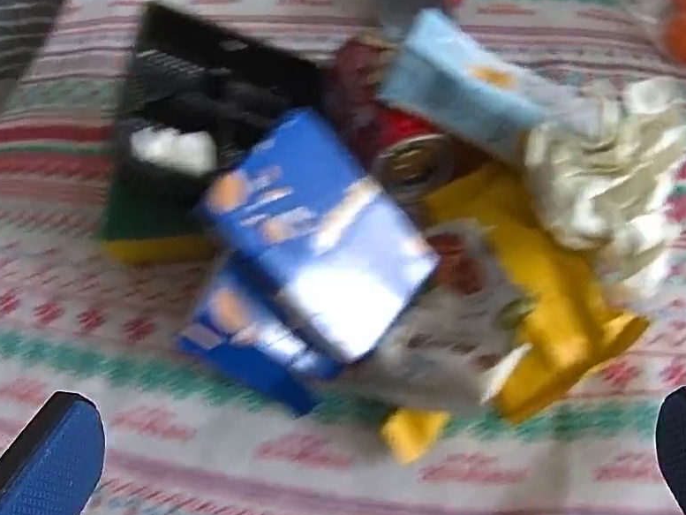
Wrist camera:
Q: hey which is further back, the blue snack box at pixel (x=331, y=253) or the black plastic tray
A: The black plastic tray
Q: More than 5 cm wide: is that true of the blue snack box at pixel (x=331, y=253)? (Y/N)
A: Y
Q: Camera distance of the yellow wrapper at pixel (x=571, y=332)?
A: About 26.5 cm
